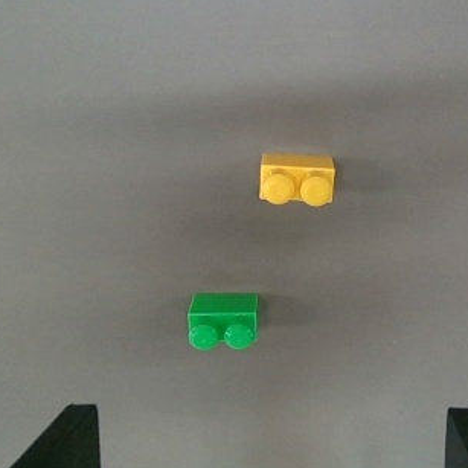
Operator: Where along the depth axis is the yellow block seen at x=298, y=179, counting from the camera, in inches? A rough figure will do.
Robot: 20
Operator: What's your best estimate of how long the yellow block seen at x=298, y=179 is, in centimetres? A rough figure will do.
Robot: 6
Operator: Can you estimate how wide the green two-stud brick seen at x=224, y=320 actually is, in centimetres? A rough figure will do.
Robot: 6
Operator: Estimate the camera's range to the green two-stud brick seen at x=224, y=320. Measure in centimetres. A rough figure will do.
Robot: 54
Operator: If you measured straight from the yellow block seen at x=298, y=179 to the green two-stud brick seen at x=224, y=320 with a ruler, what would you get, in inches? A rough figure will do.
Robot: 6
